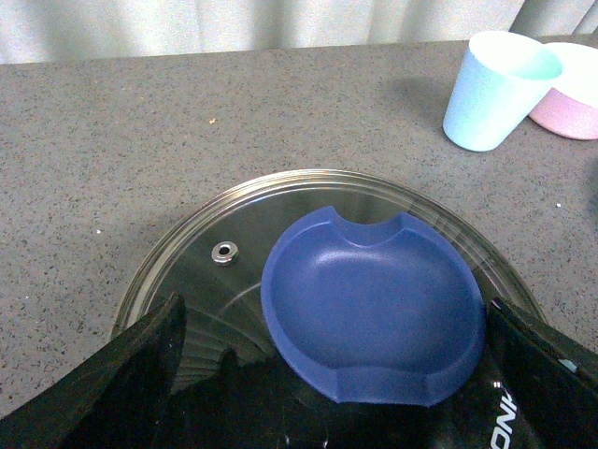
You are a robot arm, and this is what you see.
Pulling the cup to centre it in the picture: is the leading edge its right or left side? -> left
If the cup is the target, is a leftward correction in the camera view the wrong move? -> yes
